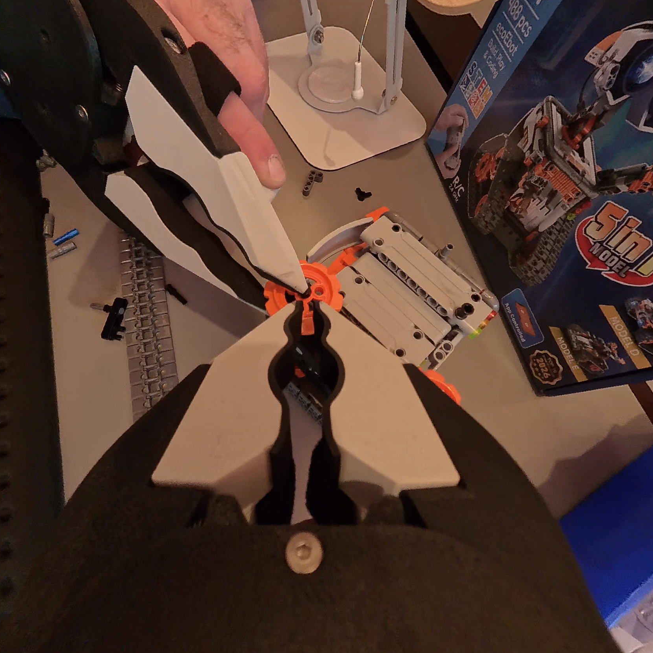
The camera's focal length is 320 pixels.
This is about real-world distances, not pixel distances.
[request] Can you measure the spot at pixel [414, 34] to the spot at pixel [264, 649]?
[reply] 667 mm
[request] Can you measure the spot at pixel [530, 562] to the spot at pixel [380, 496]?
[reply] 26 mm
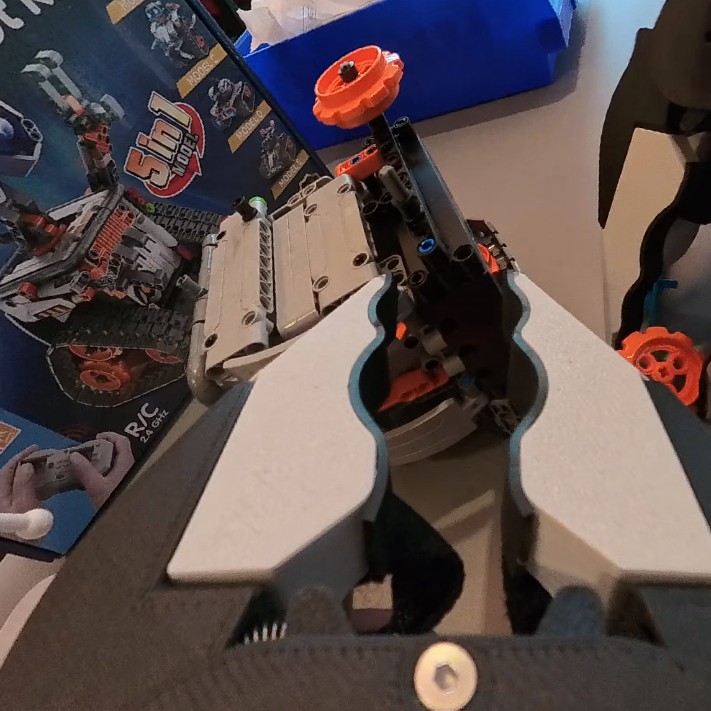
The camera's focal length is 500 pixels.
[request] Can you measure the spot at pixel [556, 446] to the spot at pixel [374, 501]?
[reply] 29 mm
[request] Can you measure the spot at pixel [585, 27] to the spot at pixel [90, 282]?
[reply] 422 mm
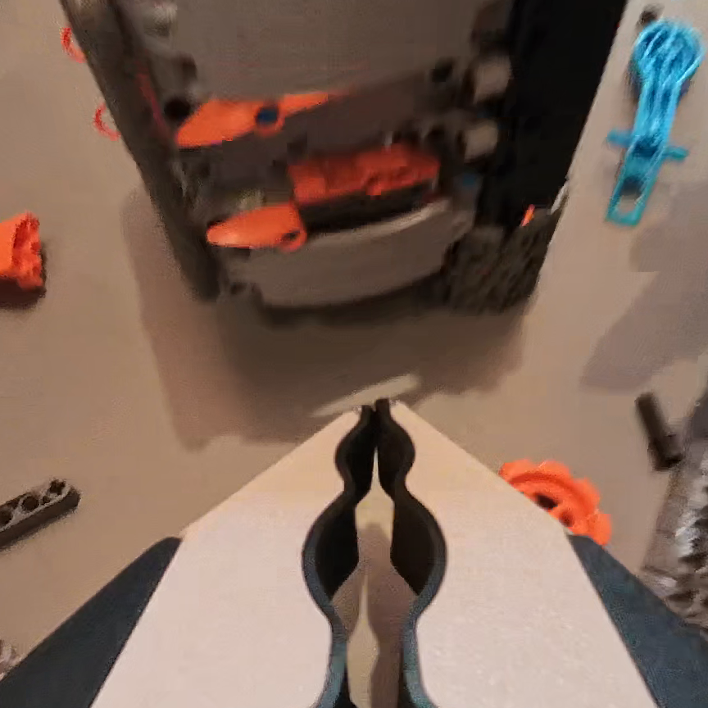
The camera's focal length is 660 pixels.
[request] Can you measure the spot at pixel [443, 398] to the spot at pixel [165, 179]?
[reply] 103 mm
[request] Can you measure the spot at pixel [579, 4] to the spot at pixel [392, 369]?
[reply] 106 mm
